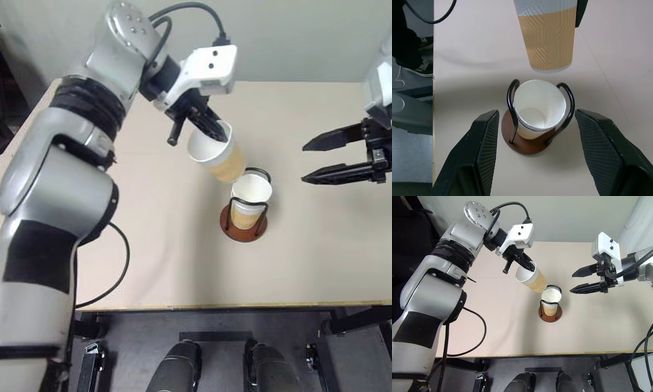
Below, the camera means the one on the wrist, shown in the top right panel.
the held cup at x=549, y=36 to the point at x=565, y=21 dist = 20 mm.
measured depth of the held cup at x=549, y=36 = 148 mm.
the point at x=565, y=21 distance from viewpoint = 145 mm.
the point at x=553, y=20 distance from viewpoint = 138 mm.
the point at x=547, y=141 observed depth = 304 mm.
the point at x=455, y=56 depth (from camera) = 387 mm.
